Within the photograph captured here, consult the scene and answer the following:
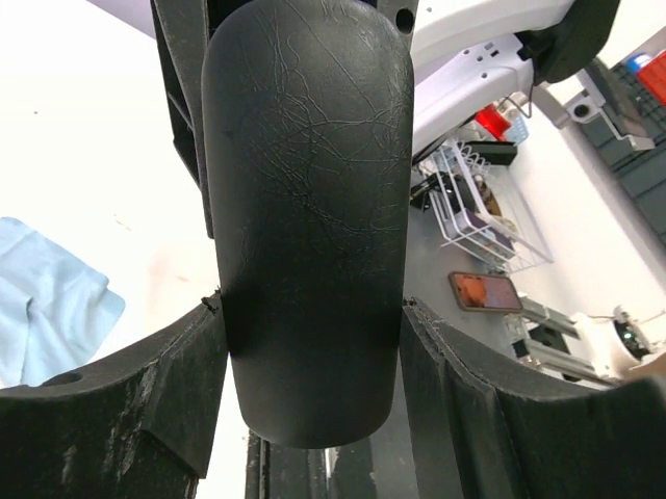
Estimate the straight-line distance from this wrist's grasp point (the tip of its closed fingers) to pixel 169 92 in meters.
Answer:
0.116

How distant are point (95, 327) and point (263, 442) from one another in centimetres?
18.1

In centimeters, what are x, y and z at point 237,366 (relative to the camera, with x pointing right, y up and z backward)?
(-3.4, -3.9, -14.1)

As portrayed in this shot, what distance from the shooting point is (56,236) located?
36.2 centimetres

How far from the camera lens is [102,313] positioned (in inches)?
13.78

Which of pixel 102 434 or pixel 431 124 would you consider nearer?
pixel 102 434

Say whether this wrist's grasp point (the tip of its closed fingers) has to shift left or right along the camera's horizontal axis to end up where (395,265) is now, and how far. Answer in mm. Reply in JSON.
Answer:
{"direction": "right", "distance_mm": 25}

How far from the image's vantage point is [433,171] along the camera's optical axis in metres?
0.845

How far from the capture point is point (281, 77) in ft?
0.339

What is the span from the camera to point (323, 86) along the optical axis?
0.340 feet

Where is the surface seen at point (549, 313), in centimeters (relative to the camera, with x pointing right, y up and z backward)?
(46.6, -12.8, -88.1)

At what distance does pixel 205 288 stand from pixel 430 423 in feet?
1.183

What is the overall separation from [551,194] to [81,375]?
2.504 m

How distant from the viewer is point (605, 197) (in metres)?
2.017

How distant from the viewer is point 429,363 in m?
0.104

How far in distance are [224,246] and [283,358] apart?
0.040 m

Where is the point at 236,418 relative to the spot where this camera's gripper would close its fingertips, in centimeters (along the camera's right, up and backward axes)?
(-8.5, -13.3, -22.5)

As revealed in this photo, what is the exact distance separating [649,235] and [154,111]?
215.0 centimetres

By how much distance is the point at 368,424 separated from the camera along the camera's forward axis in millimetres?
142

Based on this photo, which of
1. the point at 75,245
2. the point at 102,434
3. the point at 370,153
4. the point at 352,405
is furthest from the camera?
the point at 75,245

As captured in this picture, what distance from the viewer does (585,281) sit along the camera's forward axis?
1.994 m

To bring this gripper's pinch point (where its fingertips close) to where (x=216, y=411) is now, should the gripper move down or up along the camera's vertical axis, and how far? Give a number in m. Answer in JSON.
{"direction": "down", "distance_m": 0.030}

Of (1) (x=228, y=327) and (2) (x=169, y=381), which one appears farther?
(1) (x=228, y=327)

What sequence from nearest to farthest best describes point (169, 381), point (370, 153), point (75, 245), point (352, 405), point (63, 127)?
point (169, 381)
point (370, 153)
point (352, 405)
point (75, 245)
point (63, 127)

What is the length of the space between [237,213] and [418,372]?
70 millimetres

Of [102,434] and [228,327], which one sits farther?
[228,327]

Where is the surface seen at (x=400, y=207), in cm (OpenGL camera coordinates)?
(1.9, 1.4, -12.3)
